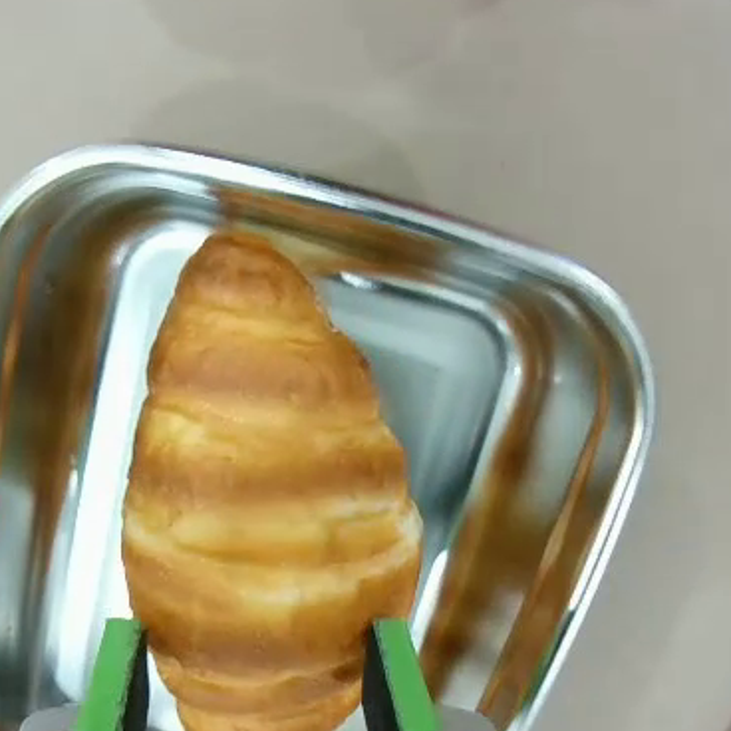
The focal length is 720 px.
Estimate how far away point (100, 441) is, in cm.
17.9
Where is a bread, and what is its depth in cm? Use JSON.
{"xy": [271, 515], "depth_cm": 12.9}
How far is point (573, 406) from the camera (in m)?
0.141
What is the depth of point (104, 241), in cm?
15.4
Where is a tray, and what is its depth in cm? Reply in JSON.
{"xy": [509, 360], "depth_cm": 16.5}
